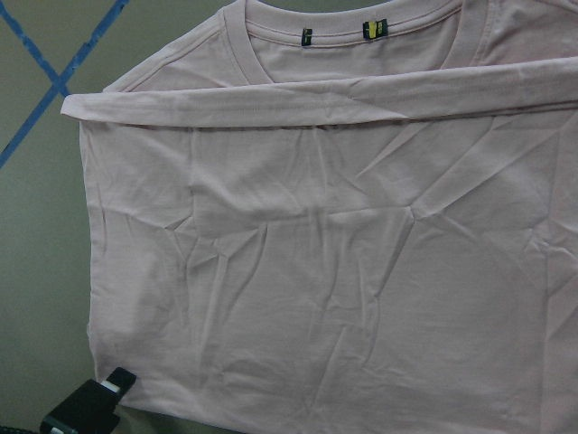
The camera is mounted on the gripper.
1. Can you tell me whether the spot at (x=523, y=69) or the spot at (x=324, y=199) is closer to the camera?
the spot at (x=523, y=69)
2. If you stretched a string from the spot at (x=523, y=69) straight to the spot at (x=68, y=190), how long would it be? Answer in centimetres.
39.9 centimetres
3. The spot at (x=74, y=89) to the spot at (x=324, y=199), how far? Answer in centimetres.
25.8 centimetres
4. What's the length of the vector from the spot at (x=489, y=324) to the spot at (x=374, y=273)? Answer in centimetres.
8.9 centimetres
5. Camera distance of the spot at (x=74, y=89)? Answer in centimetres.
38.8 centimetres
6. camera to the spot at (x=489, y=324) distance pls
Answer in centimetres.
30.3 centimetres
